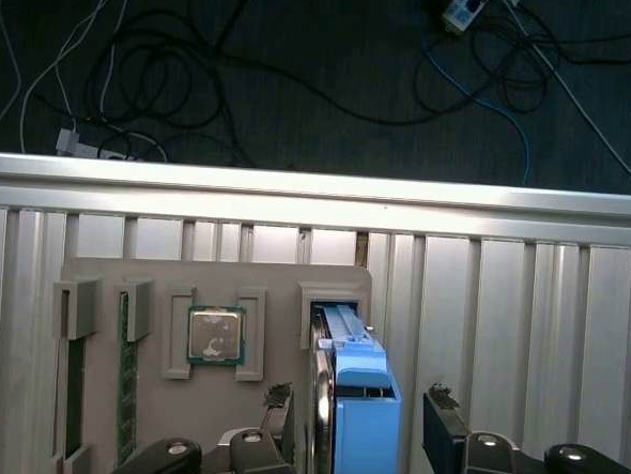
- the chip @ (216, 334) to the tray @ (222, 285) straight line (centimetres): 3.2
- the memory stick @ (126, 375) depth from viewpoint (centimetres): 26.1
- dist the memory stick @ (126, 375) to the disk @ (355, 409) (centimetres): 18.6
